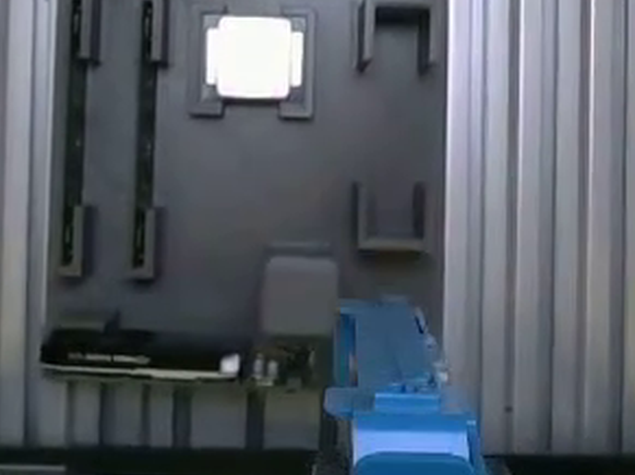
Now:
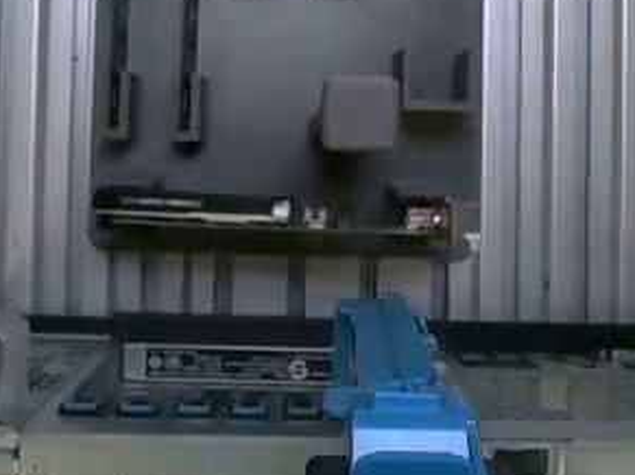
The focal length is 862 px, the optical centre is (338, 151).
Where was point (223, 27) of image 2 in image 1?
[180, 156]
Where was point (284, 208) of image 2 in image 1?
[233, 362]
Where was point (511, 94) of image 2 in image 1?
[474, 217]
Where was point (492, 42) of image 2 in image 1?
[454, 166]
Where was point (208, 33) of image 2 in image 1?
[164, 162]
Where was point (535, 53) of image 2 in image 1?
[499, 176]
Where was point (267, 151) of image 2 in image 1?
[224, 281]
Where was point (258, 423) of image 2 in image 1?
out of view
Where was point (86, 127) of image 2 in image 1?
[42, 255]
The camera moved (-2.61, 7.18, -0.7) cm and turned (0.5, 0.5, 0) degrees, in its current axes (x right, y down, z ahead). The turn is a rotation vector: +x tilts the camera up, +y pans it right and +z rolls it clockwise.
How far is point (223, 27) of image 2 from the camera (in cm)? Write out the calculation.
Match in image 1: (180, 156)
Lens distortion: small
Without the rotation = (180, 156) rotated by (-0.5, -0.5, 0) degrees = (172, 164)
Parallax in y = 164 − 27 = 137 px
Pixels from centre = 164 − 151 = 13 px
Depth = (focal length × move down − pixels from centre × move ahead) ÷ parallax = (862 × 7.18 − 13 × (-0.7)) ÷ 137 = (6189.16 − (-9.1)) ÷ 137 = 6198.26 ÷ 137 = 45.2 cm
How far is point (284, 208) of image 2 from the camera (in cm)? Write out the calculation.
Match in image 1: (233, 362)
Lens distortion: small
Without the rotation = (233, 362) rotated by (-0.5, -0.5, 0) degrees = (225, 370)
Parallax in y = 370 − 208 = 162 px
Pixels from centre = 370 − 151 = 219 px
Depth = (focal length × move down − pixels from centre × move ahead) ÷ parallax = (862 × 7.18 − 219 × (-0.7)) ÷ 162 = (6189.16 − (-153.3)) ÷ 162 = 6342.46 ÷ 162 = 39.2 cm
